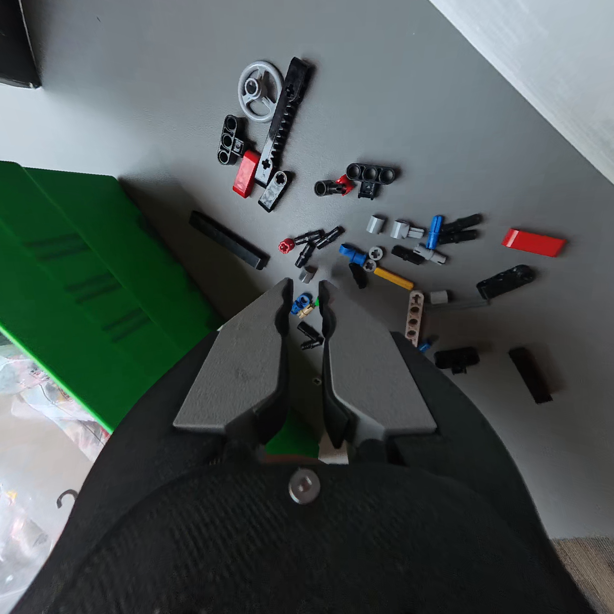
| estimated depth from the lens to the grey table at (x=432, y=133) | 12 centimeters |
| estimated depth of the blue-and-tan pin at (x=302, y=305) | 17 centimeters |
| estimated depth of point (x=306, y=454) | 21 centimeters |
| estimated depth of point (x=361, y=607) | 4 centimeters |
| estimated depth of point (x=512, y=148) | 11 centimeters |
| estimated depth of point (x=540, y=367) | 15 centimeters |
